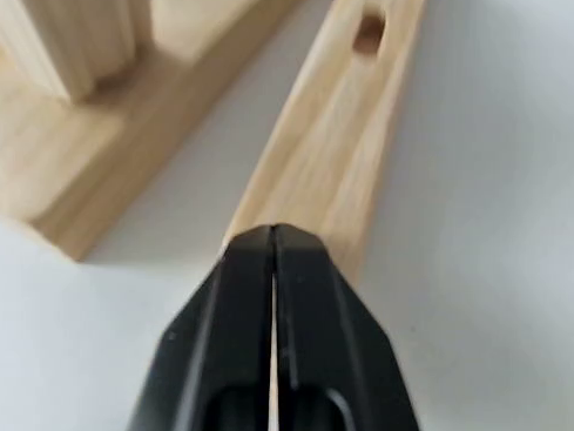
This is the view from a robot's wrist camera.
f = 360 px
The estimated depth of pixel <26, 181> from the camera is 3.8 in.
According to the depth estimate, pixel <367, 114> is 4.8 in from the camera.
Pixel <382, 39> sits 5.5 in from the camera.
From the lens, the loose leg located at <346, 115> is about 4.8 in away.
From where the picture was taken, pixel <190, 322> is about 2.5 in away.
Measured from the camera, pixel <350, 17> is 5.6 in away.
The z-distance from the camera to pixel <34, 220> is 3.6 in.
